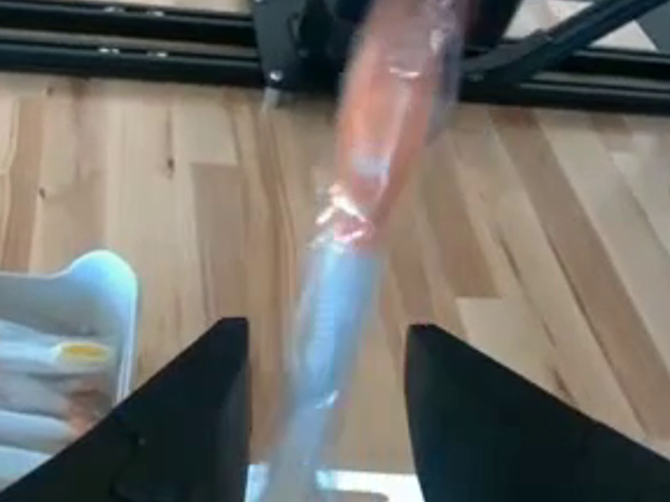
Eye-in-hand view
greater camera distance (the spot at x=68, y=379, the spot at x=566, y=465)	spot at x=68, y=379
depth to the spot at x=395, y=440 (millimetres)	423
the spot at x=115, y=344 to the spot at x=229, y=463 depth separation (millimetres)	268
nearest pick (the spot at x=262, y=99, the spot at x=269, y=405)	spot at x=269, y=405
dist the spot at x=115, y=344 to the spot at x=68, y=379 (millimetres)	27
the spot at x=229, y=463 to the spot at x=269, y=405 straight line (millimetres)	342
